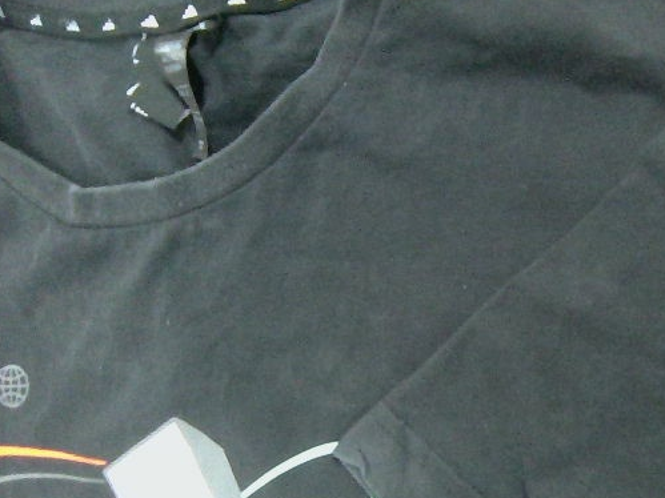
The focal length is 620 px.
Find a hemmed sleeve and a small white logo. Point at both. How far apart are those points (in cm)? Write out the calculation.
Hemmed sleeve: at (611, 456), depth ~ 18.7 cm
Small white logo: at (9, 381), depth ~ 25.0 cm
Offset across the image ~ 22.5 cm
Depth offset = 25.0 - 18.7 = 6.3 cm
Total distance = sqrt(offset across the image**2 + depth offset**2) = sqrt(22.5**2 + 6.3**2) = 23.4 cm
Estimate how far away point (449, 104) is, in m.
0.22
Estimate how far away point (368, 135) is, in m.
0.22
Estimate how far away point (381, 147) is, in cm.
22.1
